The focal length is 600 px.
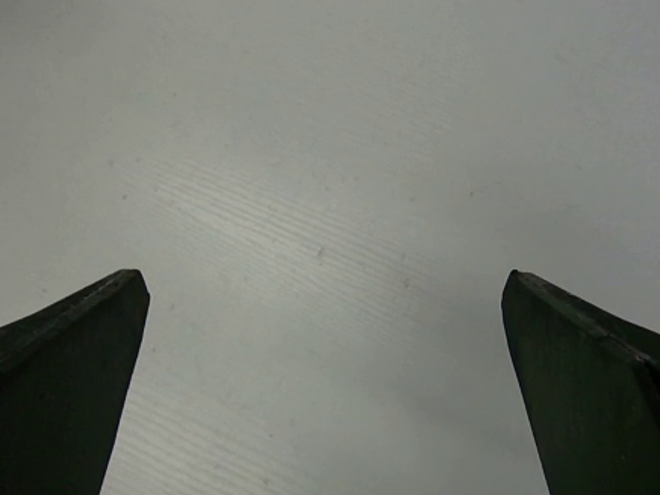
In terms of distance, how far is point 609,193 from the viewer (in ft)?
1.170

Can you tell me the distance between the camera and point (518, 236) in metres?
0.353

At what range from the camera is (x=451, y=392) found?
338 mm

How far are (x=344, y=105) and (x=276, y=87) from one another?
0.046 meters

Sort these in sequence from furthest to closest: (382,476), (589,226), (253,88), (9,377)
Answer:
(253,88) → (589,226) → (382,476) → (9,377)

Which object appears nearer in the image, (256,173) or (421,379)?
(421,379)

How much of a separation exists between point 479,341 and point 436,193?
9.0 centimetres

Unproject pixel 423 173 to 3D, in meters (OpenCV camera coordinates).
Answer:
(0.057, -0.046, 0.363)

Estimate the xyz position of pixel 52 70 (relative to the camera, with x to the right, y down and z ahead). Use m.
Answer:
(-0.187, -0.119, 0.388)

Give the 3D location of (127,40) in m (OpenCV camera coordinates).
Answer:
(-0.137, -0.140, 0.390)

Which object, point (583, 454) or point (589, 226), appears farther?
point (589, 226)

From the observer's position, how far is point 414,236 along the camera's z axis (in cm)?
35.6

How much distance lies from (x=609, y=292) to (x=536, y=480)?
4.38 inches

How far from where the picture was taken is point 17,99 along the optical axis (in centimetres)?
38.4

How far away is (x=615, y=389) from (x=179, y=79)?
1.144 ft

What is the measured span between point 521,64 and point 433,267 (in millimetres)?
145

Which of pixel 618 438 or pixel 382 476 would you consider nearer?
pixel 618 438

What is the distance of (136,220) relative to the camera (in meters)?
0.364

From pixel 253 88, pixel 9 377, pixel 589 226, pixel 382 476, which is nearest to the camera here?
pixel 9 377

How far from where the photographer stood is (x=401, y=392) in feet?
1.111

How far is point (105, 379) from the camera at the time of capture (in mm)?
124

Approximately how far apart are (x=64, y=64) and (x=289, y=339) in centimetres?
23.8

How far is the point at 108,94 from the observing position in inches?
15.05
